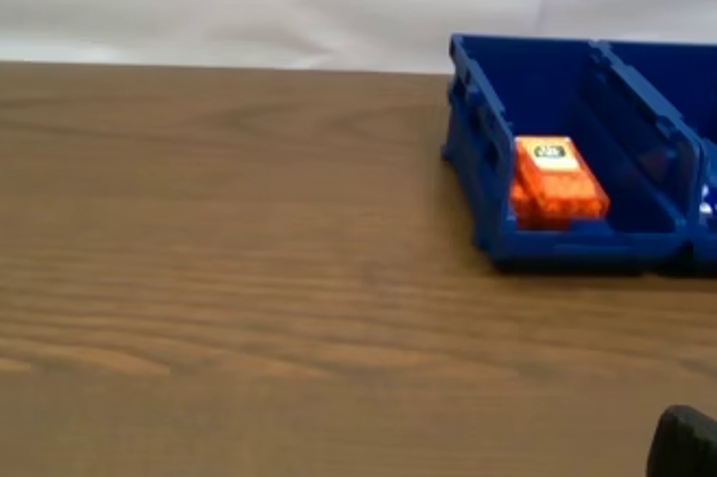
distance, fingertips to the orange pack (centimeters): 32
